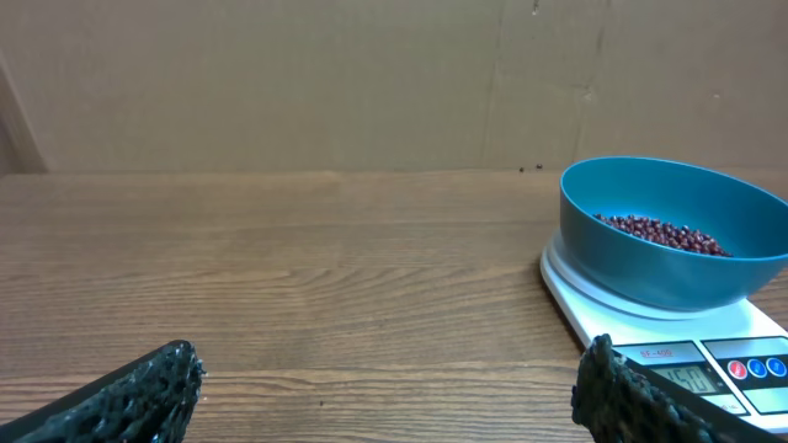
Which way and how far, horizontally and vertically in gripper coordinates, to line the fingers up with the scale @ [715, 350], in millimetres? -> right by 230 millimetres; down by 134 millimetres
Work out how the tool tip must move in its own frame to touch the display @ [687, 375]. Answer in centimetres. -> right by 19.8 centimetres; down by 13.8 centimetres; forward by 12.4 centimetres
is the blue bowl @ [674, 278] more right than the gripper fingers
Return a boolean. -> true
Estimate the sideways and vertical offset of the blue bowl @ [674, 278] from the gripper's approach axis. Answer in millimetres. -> right by 192 millimetres; down by 82 millimetres
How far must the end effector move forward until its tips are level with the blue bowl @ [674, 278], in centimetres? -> 15.8 centimetres
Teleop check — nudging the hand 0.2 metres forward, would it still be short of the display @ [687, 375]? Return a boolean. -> false
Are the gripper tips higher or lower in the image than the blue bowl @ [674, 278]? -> lower
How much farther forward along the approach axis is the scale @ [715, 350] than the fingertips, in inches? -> 5.7 inches
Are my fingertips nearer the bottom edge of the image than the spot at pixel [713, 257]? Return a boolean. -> true
